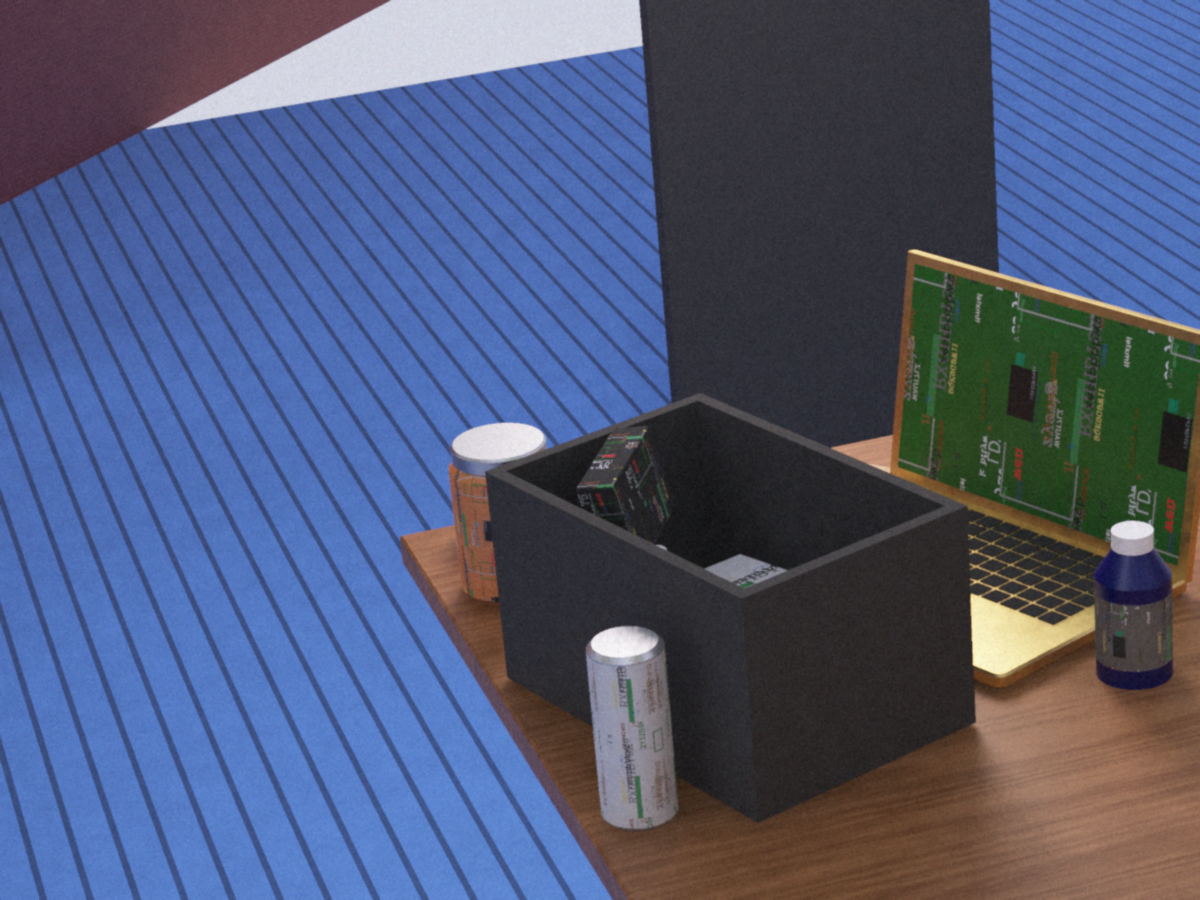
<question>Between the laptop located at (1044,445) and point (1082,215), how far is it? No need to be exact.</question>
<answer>around 3.4 m</answer>
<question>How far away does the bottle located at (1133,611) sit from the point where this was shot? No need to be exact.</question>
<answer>around 2.2 m</answer>
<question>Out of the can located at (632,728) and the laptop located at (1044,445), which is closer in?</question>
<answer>the can</answer>
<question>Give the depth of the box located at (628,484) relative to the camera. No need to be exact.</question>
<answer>around 2.2 m</answer>
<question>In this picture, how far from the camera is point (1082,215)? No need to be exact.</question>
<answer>around 5.8 m</answer>
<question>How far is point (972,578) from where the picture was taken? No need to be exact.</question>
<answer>around 2.4 m</answer>
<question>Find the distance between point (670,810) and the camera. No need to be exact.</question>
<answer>around 2.1 m</answer>
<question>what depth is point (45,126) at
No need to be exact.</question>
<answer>around 6.5 m</answer>
